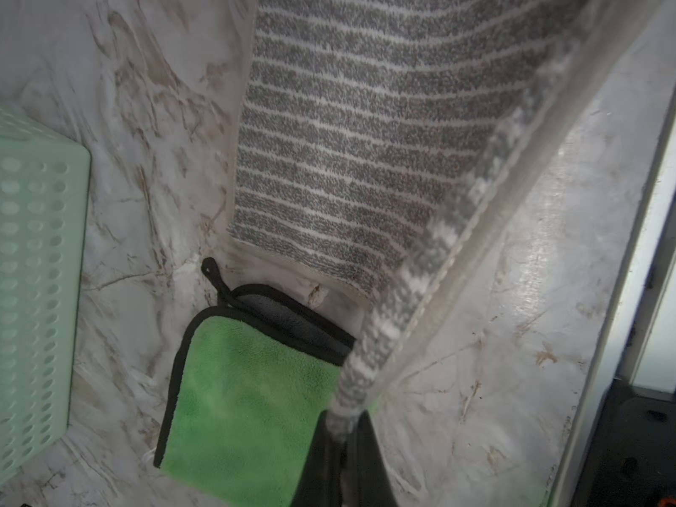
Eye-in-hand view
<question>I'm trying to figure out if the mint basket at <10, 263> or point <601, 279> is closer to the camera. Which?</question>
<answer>Point <601, 279>.</answer>
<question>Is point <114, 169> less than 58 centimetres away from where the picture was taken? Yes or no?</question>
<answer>Yes</answer>
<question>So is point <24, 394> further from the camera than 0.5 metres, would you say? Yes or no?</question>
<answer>No</answer>
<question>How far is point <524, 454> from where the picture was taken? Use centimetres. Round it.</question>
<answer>It's about 18 centimetres away.</answer>
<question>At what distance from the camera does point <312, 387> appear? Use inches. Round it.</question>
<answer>Close to 8 inches.</answer>
